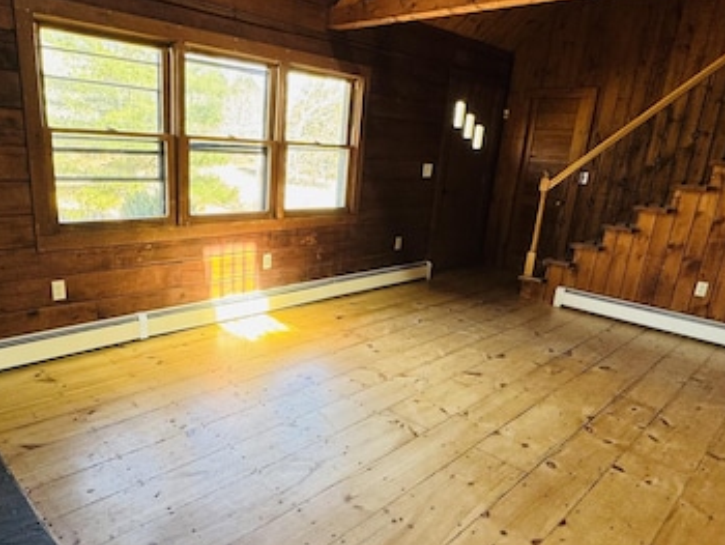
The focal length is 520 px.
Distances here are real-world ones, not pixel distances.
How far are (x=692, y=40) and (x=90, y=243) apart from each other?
17.8 ft

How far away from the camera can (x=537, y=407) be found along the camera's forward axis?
2.81 metres

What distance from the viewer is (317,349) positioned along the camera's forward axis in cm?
336

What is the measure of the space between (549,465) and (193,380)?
1.83m

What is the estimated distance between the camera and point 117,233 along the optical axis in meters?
3.03

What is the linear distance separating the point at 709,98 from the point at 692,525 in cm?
439

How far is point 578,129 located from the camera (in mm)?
5736

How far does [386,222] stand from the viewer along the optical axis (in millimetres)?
5031

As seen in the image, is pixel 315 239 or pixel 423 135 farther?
pixel 423 135

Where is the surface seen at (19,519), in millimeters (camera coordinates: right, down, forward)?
(-1189, 854, 1621)

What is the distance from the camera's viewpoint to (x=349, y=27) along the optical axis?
4.01 m

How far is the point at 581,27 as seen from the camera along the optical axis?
18.5 ft

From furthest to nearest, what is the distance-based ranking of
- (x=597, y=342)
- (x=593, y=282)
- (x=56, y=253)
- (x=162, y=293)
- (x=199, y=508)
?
(x=593, y=282) > (x=597, y=342) > (x=162, y=293) > (x=56, y=253) > (x=199, y=508)

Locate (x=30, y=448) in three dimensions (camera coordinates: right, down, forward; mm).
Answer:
(-1408, 746, 2003)

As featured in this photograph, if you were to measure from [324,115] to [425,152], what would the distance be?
1.32 m

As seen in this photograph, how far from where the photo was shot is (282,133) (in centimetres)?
387

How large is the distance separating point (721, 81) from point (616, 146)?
922mm

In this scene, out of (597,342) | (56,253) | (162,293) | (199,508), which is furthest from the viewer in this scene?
(597,342)

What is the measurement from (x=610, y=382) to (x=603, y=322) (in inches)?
53.6

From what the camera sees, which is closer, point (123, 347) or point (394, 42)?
point (123, 347)

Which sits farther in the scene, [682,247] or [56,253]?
[682,247]

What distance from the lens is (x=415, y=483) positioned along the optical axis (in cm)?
205

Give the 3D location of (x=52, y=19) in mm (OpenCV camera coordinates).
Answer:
(-1617, -1293, 2624)
